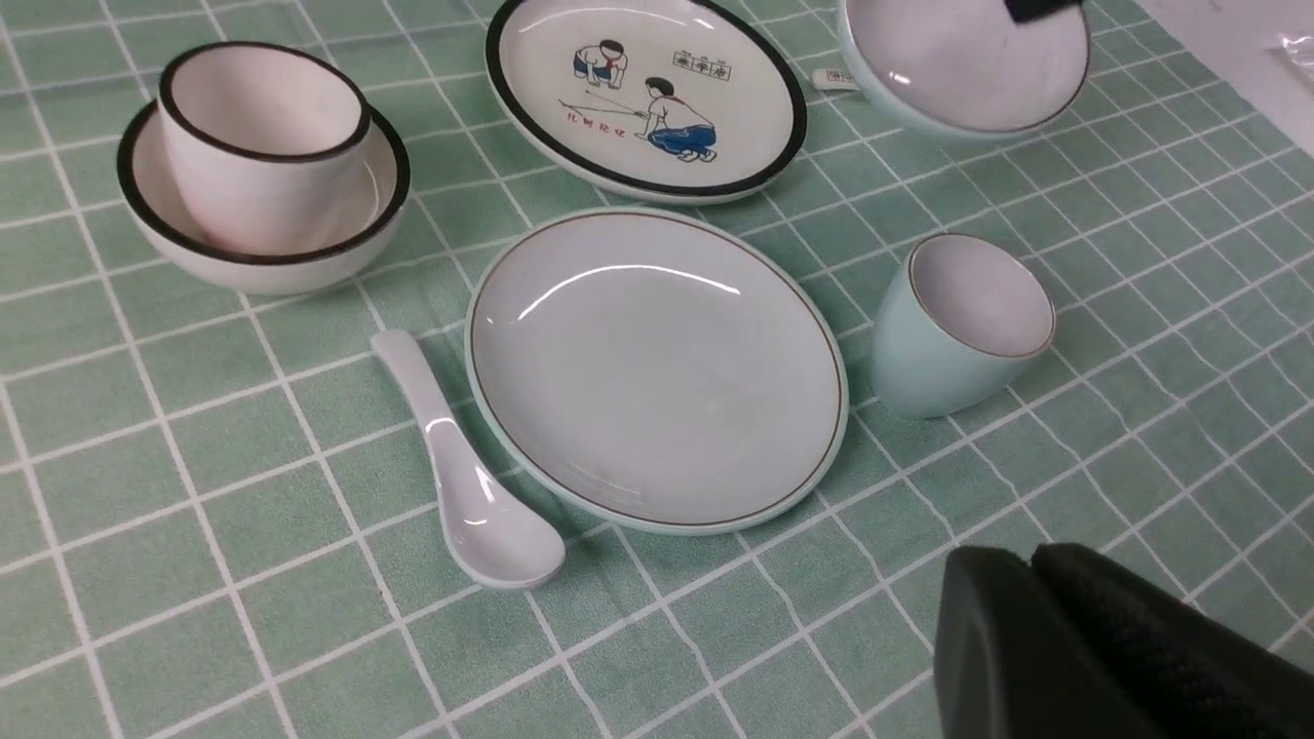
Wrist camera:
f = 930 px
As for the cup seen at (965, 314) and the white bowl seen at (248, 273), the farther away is the cup.
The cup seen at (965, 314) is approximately 9.2 centimetres in width.
